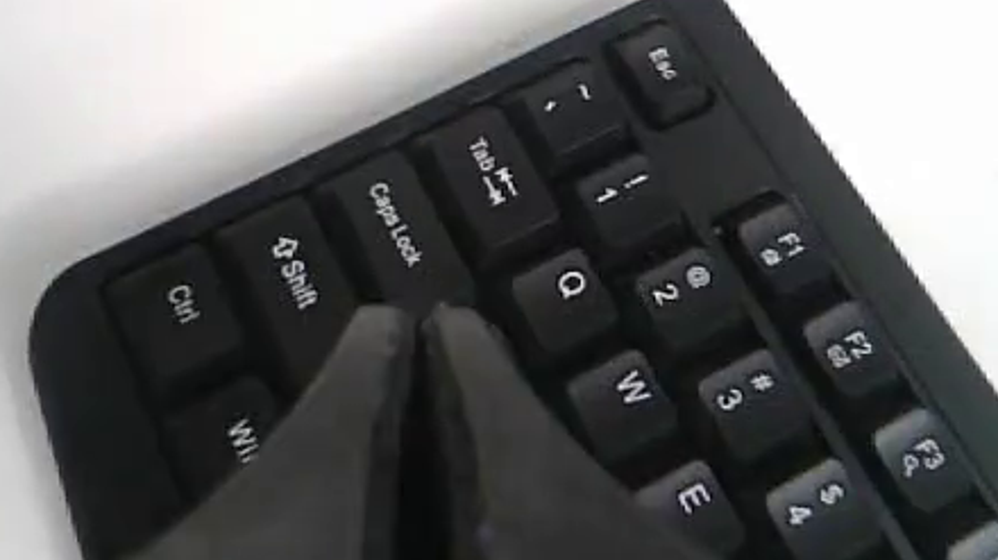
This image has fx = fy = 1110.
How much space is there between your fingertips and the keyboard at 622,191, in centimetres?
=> 8.5
